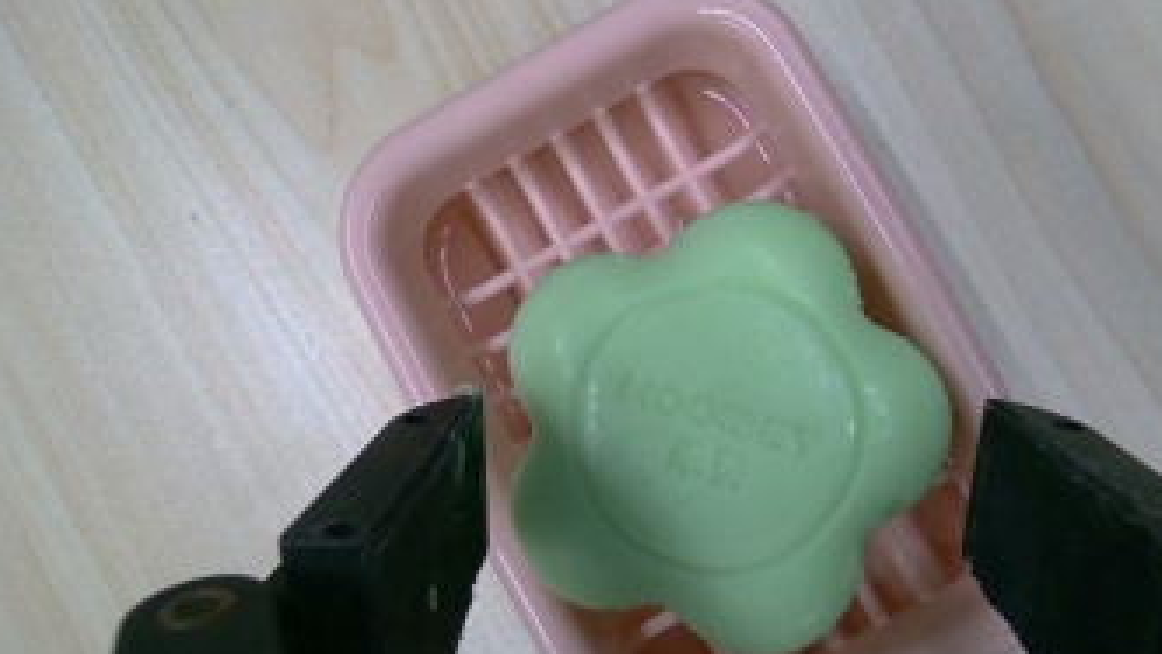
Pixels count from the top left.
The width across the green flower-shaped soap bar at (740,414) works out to 5.7 cm.
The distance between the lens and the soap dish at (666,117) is 13.6 cm.
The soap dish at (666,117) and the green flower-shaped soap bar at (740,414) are 6.2 cm apart.
